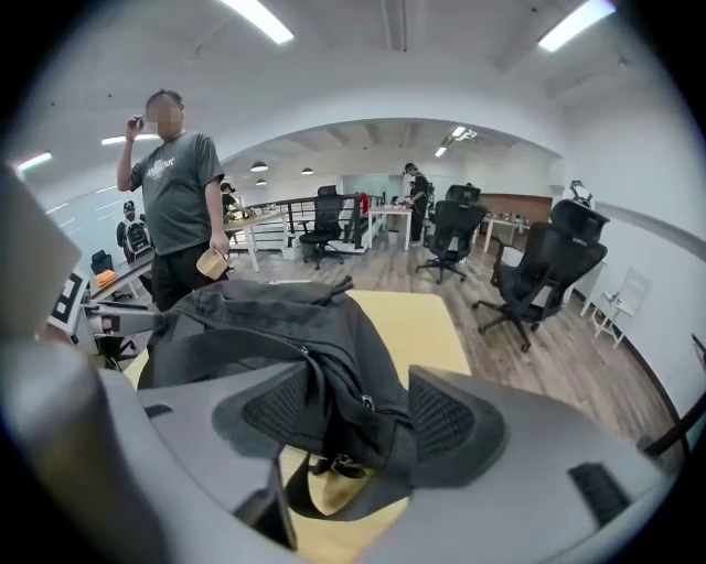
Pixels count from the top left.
From the camera's viewpoint, the farther of the spot at pixel [233, 268] and the spot at pixel [258, 228] is the spot at pixel [258, 228].
From the camera's viewpoint, the farther of the spot at pixel [348, 207] and the spot at pixel [478, 314] is the spot at pixel [348, 207].
The spot at pixel [322, 203] lies at roughly 2.57 m from the camera.
The spot at pixel [480, 264] appears at a camera distance of 2.58 m.
Measured from the camera, the spot at pixel [237, 156] is 2.73 m away.
The spot at pixel [478, 314] and the spot at pixel [322, 203] are 2.67 m apart.
Going straight from the spot at pixel [258, 228] to the spot at pixel [233, 268] covers 1.22 m.
